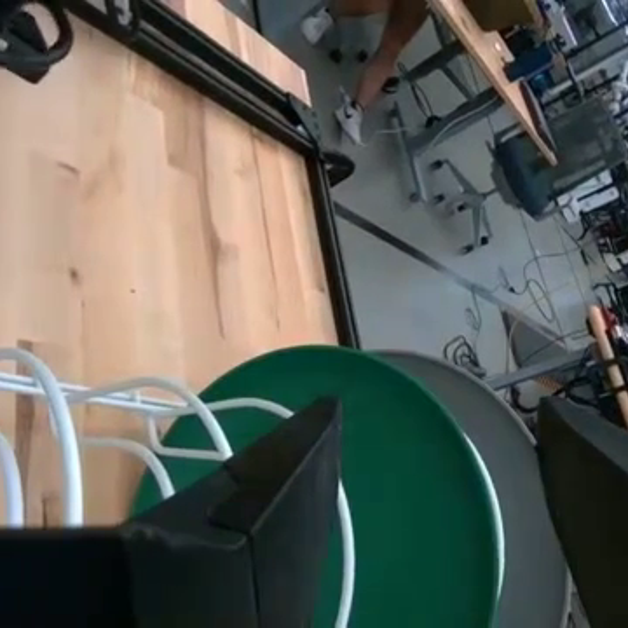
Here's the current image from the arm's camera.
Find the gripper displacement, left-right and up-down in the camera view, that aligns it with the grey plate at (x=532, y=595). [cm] right by 7.3 and down by 20.8
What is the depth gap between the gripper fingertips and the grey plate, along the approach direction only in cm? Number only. 15.0
